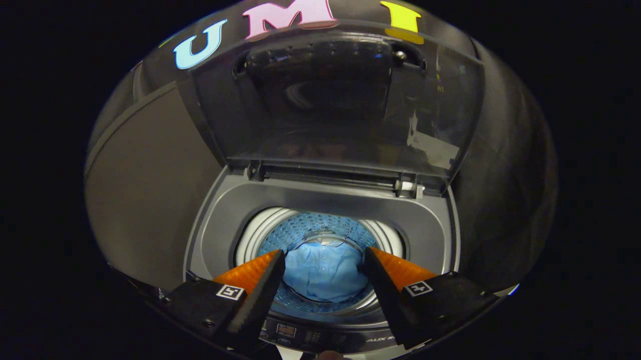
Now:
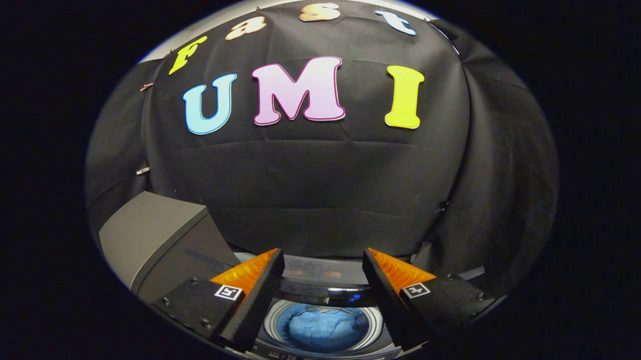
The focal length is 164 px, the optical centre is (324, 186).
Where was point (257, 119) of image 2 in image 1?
[247, 38]
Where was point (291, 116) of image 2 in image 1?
[282, 27]
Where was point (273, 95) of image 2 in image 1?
[264, 20]
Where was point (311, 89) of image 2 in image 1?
[302, 10]
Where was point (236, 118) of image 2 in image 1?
[225, 44]
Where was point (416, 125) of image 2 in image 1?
[419, 41]
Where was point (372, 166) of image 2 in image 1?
hidden
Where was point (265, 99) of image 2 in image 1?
[255, 25]
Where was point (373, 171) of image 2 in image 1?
hidden
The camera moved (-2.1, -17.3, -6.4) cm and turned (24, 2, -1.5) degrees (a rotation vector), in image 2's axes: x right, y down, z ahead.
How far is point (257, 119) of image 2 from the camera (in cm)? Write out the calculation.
Match in image 1: (247, 38)
Lens distortion: too large to triangulate
Estimated depth ≈ 57.3 cm
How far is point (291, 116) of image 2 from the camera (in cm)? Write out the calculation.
Match in image 1: (282, 27)
Lens distortion: too large to triangulate
Estimated depth ≈ 56.8 cm
